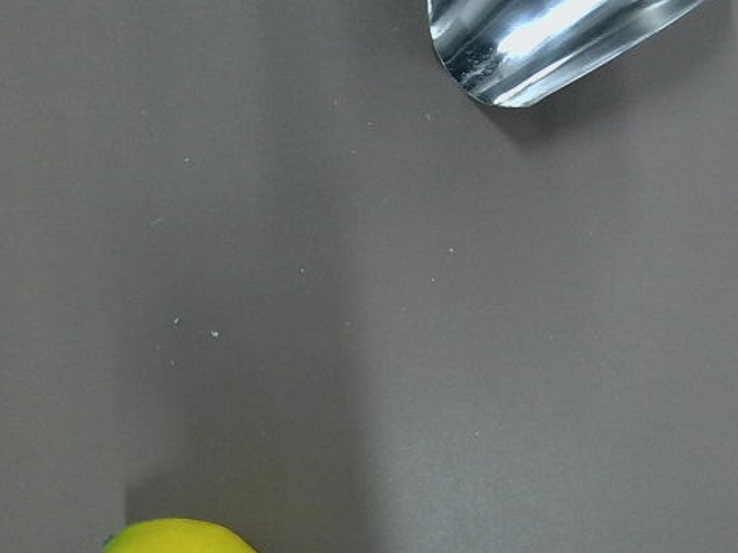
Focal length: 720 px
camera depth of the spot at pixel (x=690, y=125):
321 mm
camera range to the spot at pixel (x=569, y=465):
336 mm
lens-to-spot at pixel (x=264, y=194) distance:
345 mm
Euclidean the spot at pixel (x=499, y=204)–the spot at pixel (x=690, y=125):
95 mm
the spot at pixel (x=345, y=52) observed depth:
337 mm
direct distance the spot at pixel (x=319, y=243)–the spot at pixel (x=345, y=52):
91 mm
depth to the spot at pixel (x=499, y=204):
333 mm
